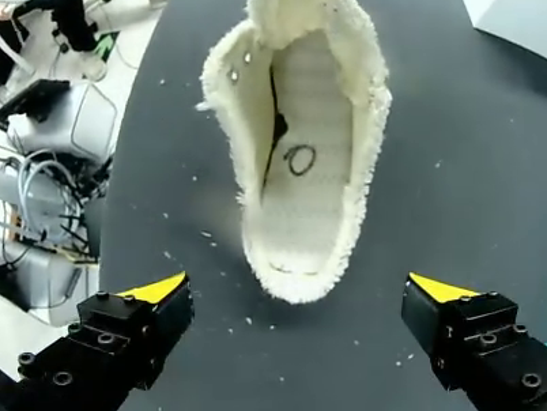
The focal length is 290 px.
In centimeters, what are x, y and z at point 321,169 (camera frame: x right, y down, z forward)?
(3.6, -2.7, 21.0)

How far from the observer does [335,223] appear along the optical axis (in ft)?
0.664

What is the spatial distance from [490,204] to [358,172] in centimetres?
16.6

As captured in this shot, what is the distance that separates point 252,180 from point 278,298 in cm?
9.6

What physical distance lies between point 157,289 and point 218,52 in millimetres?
113

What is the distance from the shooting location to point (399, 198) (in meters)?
0.215

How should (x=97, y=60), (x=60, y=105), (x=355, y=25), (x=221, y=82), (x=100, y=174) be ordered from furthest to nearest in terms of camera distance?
1. (x=97, y=60)
2. (x=100, y=174)
3. (x=60, y=105)
4. (x=221, y=82)
5. (x=355, y=25)

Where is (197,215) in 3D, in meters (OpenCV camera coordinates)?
(-0.059, 0.008, 0.219)

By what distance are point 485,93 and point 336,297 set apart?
10.03 inches

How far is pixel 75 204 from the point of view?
849 millimetres

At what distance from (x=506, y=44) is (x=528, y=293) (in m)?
0.306

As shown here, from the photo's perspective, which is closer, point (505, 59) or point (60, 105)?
point (505, 59)

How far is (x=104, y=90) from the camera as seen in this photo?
3.506 feet

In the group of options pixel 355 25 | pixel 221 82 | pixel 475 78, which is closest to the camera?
pixel 355 25

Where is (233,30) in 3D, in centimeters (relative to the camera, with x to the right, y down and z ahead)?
(-2.4, -9.4, 13.5)

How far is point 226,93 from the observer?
13.8 cm

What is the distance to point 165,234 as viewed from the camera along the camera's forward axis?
0.717ft

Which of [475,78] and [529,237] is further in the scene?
[475,78]

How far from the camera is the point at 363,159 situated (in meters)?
0.141

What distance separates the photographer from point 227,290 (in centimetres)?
21.0

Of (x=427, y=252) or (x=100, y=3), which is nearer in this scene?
(x=427, y=252)

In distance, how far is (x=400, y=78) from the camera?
0.754 feet

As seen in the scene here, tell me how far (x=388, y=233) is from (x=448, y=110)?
133 millimetres
